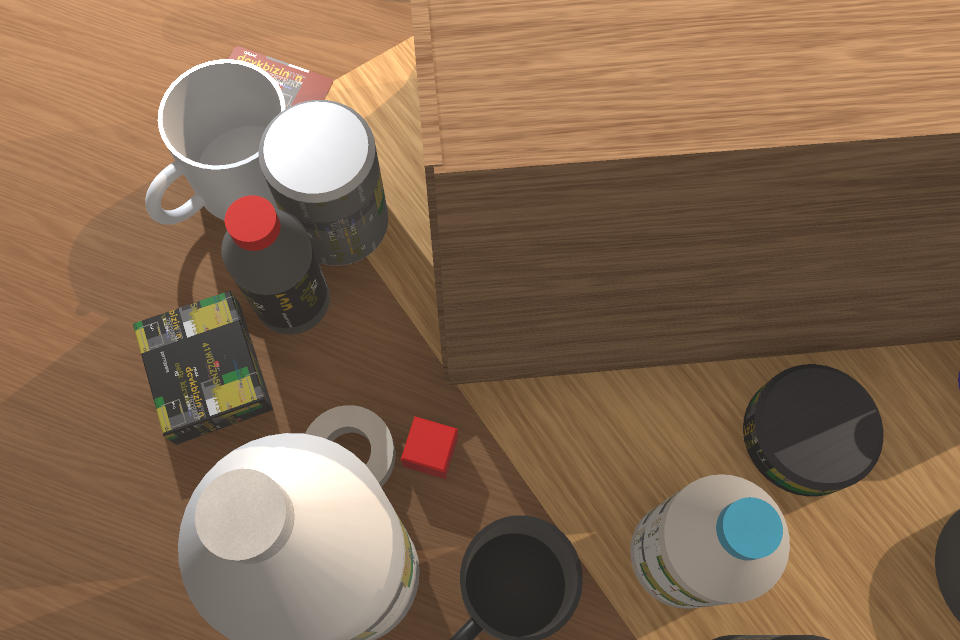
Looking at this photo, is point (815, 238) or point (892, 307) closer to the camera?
point (815, 238)

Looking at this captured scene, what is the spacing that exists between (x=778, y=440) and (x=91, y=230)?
511mm

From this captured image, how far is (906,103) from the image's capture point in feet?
1.172

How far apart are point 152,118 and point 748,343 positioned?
478mm

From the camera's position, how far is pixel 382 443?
23.74 inches

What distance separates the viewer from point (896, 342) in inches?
25.24

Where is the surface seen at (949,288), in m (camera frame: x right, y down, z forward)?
(0.278, -0.019, 0.537)

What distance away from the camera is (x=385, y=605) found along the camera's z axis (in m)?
0.432

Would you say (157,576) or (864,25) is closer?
(864,25)

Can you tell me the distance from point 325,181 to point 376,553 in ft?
0.899

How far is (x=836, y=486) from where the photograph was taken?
22.92 inches

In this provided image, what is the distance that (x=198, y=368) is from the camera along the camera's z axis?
608 millimetres

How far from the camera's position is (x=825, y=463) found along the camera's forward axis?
0.585 metres

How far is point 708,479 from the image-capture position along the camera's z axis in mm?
503

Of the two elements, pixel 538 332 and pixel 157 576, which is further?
pixel 157 576

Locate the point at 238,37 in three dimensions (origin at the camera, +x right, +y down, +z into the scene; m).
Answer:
(-0.195, -0.228, 0.729)

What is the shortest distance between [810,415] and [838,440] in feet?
0.076
